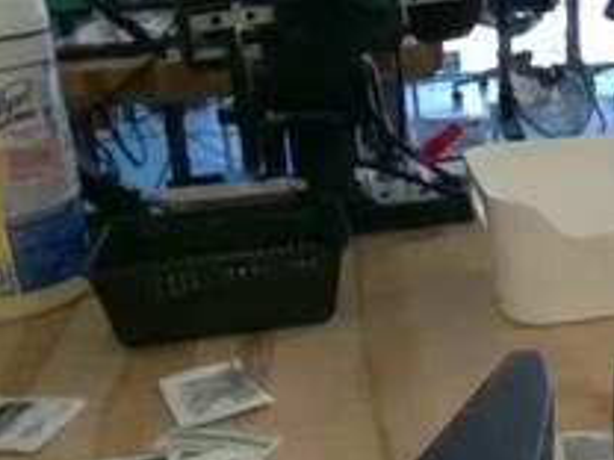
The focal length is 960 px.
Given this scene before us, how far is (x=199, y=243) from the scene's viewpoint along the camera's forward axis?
0.645 meters

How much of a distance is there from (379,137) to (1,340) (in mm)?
298

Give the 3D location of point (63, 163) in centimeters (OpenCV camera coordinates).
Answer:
(-15.3, -4.3, 67.3)

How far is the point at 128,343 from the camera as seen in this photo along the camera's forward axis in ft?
1.969

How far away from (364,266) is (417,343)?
136 mm

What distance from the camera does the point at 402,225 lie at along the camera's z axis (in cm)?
75.4

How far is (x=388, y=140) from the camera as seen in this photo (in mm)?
753

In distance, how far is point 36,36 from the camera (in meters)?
0.643

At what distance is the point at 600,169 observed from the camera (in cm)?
65.6

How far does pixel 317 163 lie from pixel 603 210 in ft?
0.687

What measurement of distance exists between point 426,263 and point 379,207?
0.300 ft

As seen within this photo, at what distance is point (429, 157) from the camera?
782mm

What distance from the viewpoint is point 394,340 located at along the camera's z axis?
56.4cm

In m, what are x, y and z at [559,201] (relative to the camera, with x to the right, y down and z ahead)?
(0.178, -0.020, 0.663)

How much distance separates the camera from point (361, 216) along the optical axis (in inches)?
29.68

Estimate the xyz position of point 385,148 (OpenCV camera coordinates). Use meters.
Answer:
(0.064, -0.064, 0.768)

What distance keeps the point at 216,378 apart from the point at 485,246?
0.791 feet

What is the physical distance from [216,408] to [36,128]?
0.779 feet
